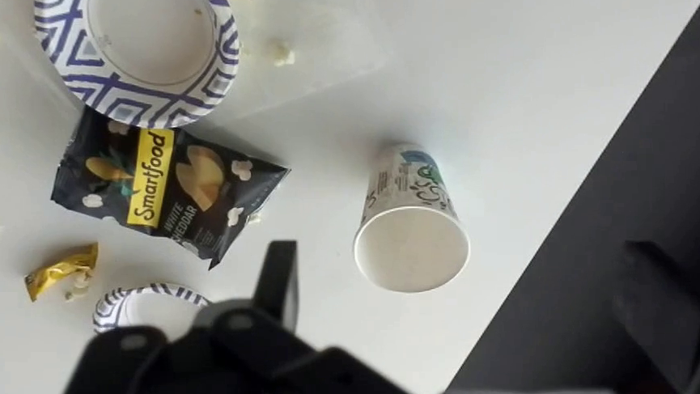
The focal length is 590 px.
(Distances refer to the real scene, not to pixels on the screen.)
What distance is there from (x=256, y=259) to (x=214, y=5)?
275 mm

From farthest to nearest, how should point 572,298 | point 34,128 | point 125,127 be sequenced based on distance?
point 572,298 > point 34,128 > point 125,127

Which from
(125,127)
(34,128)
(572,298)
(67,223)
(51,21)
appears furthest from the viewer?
(572,298)

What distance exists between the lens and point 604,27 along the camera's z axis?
46.4cm

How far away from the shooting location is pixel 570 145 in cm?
52.4

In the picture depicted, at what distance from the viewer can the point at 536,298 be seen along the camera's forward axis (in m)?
0.975

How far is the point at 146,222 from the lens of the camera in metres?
0.534

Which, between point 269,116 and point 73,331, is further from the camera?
point 73,331

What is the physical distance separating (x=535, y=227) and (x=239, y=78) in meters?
0.313

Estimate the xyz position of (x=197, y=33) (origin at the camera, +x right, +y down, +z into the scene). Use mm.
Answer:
(-121, -130, 471)

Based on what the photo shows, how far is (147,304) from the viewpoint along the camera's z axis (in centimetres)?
64.3

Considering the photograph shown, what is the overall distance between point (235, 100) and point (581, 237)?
61.2cm

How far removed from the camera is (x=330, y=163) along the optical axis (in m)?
0.540

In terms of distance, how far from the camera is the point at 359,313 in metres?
0.655

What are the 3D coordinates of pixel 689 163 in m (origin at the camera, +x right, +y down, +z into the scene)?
(0.466, -0.047, 0.821)

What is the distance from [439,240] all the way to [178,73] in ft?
0.831

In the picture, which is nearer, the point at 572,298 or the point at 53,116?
the point at 53,116

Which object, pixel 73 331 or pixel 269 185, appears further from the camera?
pixel 73 331

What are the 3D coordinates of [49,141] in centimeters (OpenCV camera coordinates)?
(-27.1, -5.0, 53.4)

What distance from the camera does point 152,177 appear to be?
0.510 m

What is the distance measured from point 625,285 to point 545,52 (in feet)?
1.170

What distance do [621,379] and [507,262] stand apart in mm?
641

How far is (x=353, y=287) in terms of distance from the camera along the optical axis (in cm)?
63.2
